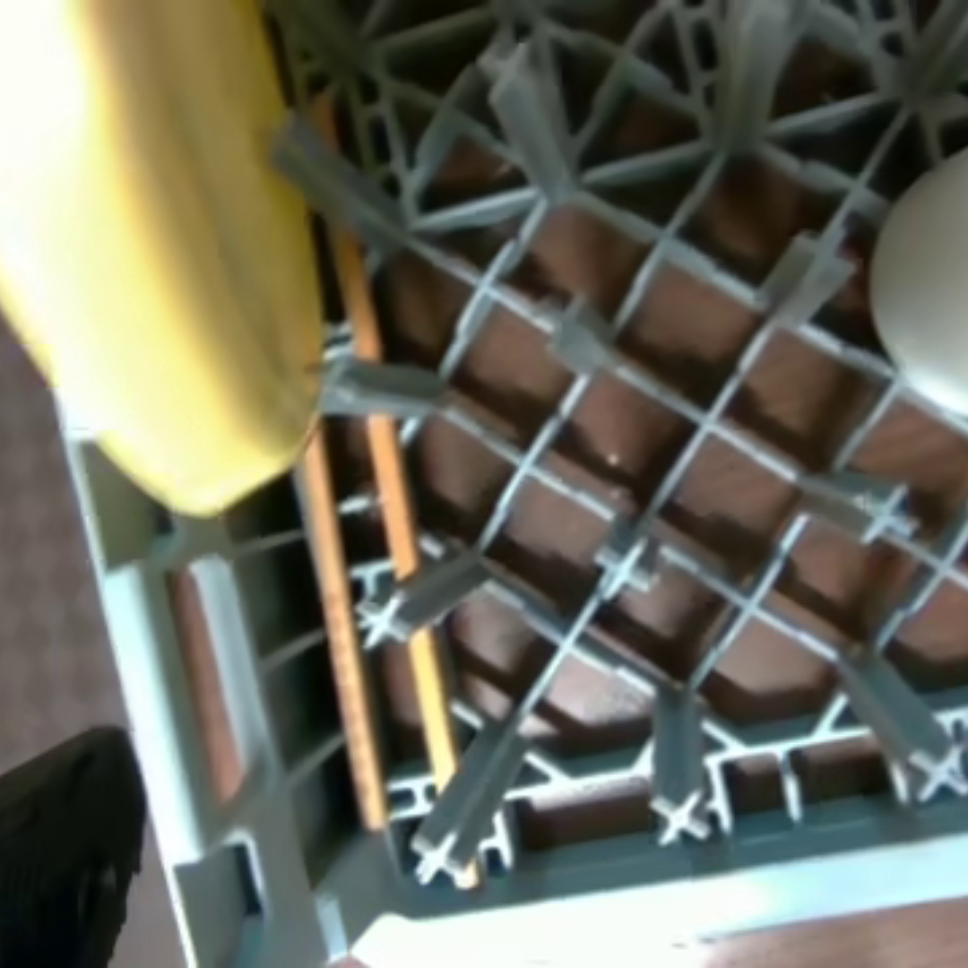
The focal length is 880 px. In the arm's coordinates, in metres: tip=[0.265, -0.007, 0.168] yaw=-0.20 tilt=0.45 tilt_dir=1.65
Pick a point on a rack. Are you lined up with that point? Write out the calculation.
Rack: at (641, 563)
Spot straight below the gripper: (631, 595)
Offset right in the image ~ 0.003 m
Offset up in the image ~ 0.010 m
Image right, in the arm's axes = (cos(yaw), sin(yaw)) = (cos(-0.20), sin(-0.20)) = (0.980, -0.199)
Image up, in the arm's axes = (-sin(yaw), cos(yaw)) = (0.199, 0.980)
Move = offset right * image right + offset up * image up = 0.003 * (0.980, -0.199) + 0.010 * (0.199, 0.980) = (0.005, 0.009) m
Goal = tip + move = (0.265, -0.007) + (0.005, 0.009) = (0.270, 0.002) m
Distance to move = sqrt(0.005**2 + 0.009**2) = 0.010 m
Lined up (within 0.02 m)? 0.010 < 0.02, so yes
